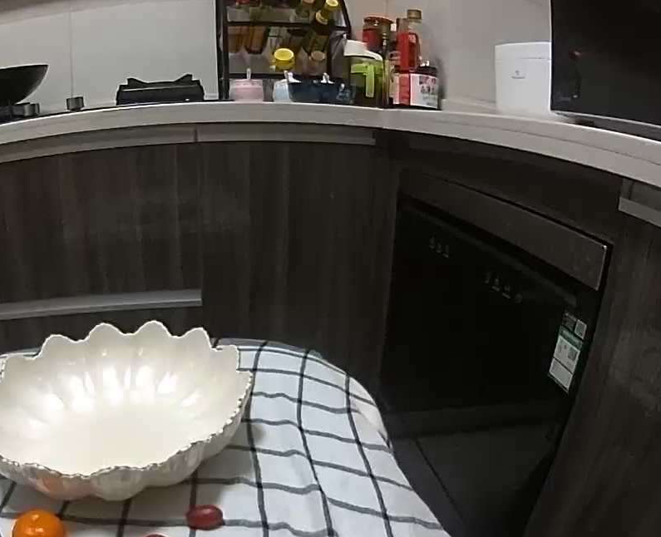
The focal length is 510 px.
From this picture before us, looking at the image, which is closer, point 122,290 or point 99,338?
point 99,338

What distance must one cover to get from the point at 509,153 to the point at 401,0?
33.73 inches

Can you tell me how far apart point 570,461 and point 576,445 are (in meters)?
0.023

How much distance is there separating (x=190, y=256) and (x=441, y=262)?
49.1 centimetres

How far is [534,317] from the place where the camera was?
617 millimetres

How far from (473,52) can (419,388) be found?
751 mm

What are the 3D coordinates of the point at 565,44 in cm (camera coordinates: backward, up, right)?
(-73.1, 38.8, 39.9)

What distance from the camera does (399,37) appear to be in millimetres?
1069

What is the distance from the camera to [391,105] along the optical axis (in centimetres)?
118.1

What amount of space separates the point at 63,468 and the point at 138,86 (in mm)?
953

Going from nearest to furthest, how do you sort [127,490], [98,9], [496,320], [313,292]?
[127,490], [496,320], [313,292], [98,9]

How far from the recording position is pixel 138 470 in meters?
0.335

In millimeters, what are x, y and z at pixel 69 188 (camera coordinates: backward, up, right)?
(-908, 180, -494)

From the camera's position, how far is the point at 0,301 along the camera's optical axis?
0.924 m

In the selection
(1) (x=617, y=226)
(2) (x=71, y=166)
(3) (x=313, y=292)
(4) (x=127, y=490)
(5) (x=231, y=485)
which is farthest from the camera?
(3) (x=313, y=292)

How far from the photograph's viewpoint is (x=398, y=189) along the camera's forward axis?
1039 millimetres

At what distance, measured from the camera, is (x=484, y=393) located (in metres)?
0.737

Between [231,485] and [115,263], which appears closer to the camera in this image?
[231,485]

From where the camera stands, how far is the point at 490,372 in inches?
28.42

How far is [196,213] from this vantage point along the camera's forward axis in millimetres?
995

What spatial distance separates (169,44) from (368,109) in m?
0.738

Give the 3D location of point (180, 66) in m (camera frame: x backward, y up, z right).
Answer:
(-1.408, 0.621, -0.405)
